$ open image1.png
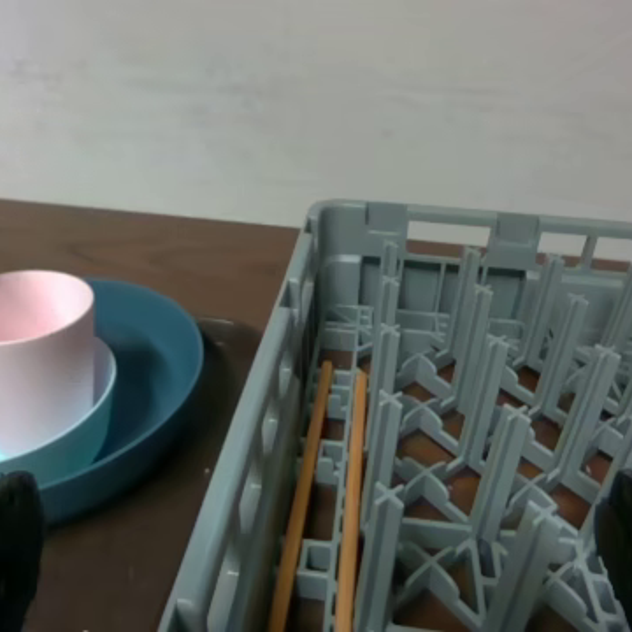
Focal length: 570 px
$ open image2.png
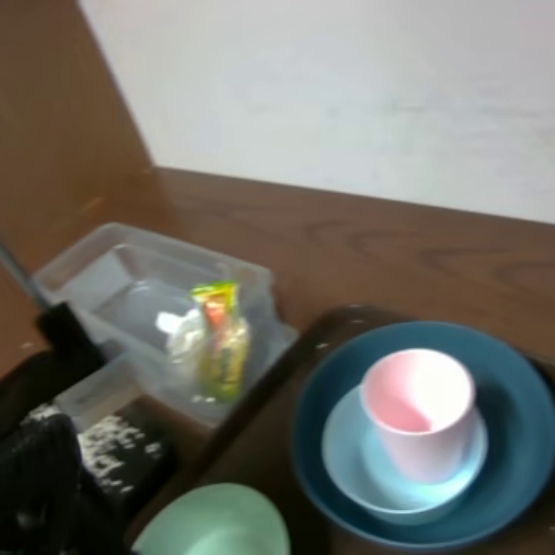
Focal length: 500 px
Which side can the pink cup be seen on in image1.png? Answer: left
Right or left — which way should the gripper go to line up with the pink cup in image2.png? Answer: right
